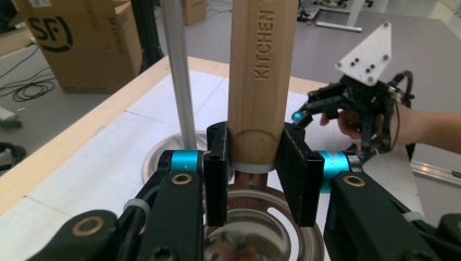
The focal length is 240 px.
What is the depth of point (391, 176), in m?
0.357
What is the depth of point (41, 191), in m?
0.315
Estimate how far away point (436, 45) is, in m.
2.506
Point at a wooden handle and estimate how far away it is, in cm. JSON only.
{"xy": [263, 17], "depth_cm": 8.3}
